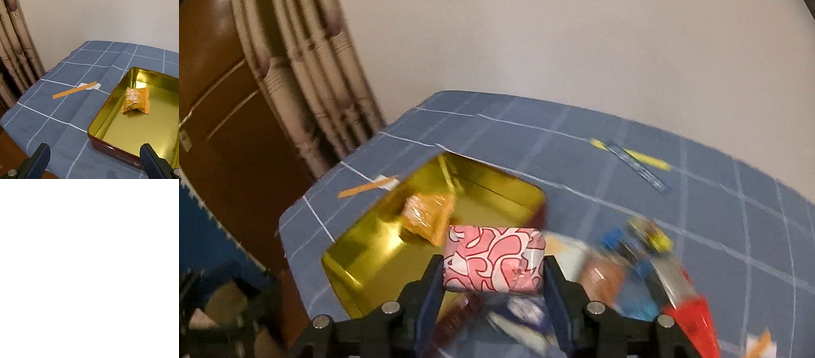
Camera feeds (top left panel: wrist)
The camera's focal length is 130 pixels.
measured depth of the point at [15, 33] (cm): 82
measured depth of the point at [176, 124] (cm): 25
camera range gap the point at [152, 24] over the cloth at pixel [52, 126] (cm): 18
range to the point at [95, 39] (cm): 69
range to the point at [16, 152] (cm): 82
3D dist the point at [43, 117] to the cloth at pixel [52, 126] (cm): 5
the point at [152, 24] → the point at [15, 33] length (cm): 90
